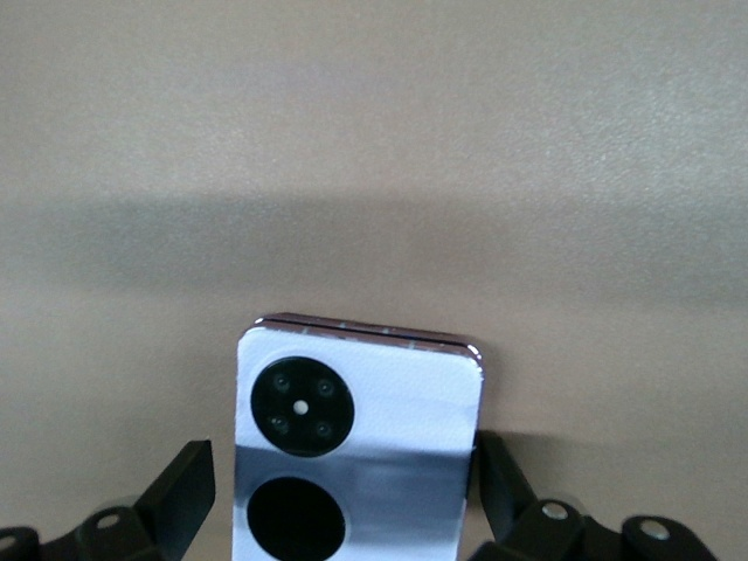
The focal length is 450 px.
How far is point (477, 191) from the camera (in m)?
0.131
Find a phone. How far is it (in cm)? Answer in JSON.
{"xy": [357, 414], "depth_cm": 13.1}
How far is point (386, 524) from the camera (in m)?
0.137
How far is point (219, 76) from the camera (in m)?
0.136
